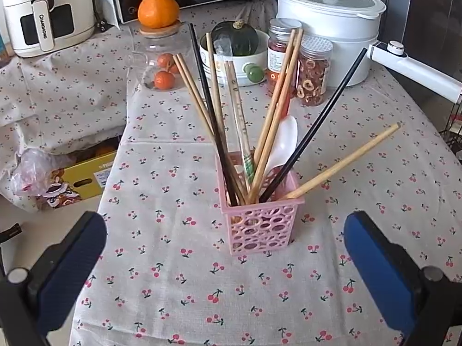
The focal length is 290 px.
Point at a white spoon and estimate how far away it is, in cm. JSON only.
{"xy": [286, 140], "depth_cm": 27.3}
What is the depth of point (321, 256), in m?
0.296
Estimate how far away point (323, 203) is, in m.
0.353
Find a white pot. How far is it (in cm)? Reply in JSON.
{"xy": [332, 11], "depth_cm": 42.8}
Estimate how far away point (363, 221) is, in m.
0.096
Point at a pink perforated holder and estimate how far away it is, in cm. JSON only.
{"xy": [258, 227], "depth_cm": 27.2}
